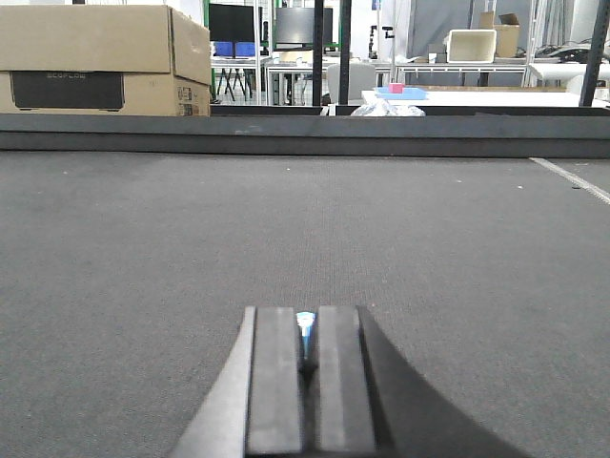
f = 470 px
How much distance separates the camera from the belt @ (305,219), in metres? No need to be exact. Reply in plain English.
Depth: 0.64 meters.

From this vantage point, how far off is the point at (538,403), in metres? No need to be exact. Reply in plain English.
0.32 meters or so.

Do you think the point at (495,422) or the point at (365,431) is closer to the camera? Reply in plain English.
The point at (365,431) is closer to the camera.

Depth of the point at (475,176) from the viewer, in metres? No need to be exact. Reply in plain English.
It's about 0.83 meters away.

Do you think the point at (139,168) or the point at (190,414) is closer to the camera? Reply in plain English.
The closer one is the point at (190,414).

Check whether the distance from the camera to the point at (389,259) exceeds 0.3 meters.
yes

